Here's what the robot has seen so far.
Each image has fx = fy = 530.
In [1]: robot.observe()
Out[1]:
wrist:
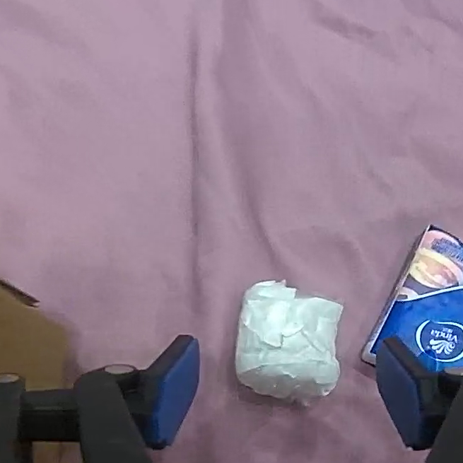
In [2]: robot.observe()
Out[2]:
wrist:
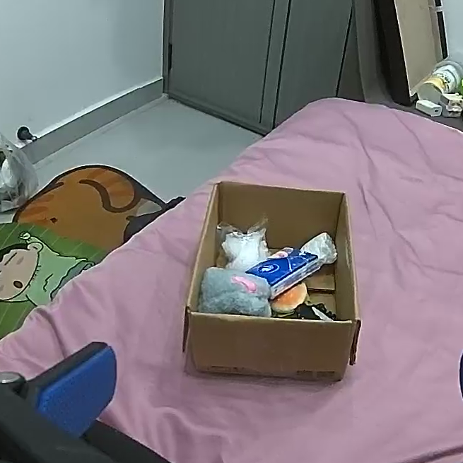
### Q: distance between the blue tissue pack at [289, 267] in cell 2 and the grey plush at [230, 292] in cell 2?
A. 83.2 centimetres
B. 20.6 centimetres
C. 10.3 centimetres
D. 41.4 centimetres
C.

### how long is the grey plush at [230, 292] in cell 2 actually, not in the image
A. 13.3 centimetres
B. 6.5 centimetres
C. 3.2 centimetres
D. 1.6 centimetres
B.

